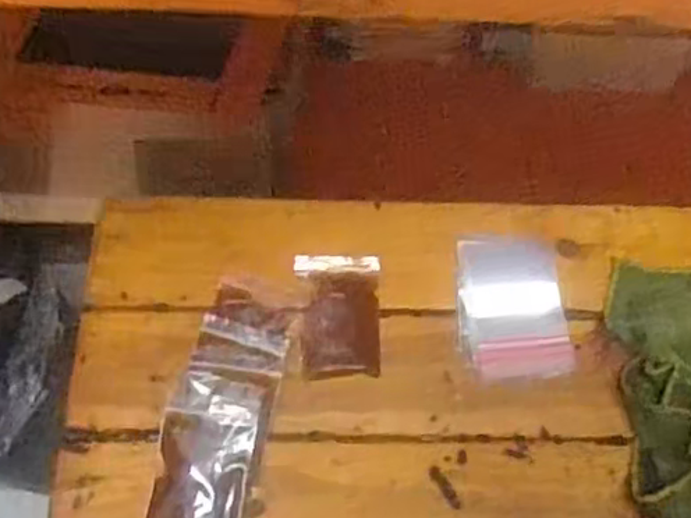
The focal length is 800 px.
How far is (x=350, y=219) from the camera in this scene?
26.10 inches

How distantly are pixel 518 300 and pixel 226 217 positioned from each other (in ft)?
0.811

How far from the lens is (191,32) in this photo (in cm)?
67.2

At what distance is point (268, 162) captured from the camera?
28.55 inches

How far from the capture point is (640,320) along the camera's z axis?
0.601 metres

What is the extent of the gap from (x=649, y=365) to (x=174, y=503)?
13.80 inches

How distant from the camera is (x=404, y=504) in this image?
571 millimetres

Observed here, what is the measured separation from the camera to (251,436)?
0.580m

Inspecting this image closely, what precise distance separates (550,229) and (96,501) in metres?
0.398

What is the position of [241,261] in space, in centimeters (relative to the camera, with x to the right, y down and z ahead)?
(-8.3, 0.1, 65.9)

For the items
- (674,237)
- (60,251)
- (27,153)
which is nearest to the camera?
(674,237)

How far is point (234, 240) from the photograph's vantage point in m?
0.665

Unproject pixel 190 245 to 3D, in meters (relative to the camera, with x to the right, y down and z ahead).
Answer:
(-0.125, -0.011, 0.662)

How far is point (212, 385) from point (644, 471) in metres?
0.317

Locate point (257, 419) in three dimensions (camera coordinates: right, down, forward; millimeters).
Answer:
(-63, 115, 584)

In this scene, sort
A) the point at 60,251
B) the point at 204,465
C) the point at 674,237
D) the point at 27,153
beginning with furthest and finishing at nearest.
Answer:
the point at 60,251, the point at 27,153, the point at 674,237, the point at 204,465

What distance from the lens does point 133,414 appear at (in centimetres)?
60.6

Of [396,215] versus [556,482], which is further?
[396,215]

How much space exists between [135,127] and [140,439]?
0.275 metres

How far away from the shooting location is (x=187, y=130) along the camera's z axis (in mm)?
714

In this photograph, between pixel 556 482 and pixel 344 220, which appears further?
pixel 344 220

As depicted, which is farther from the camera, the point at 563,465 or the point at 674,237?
the point at 674,237

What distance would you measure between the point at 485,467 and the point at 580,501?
0.071 meters
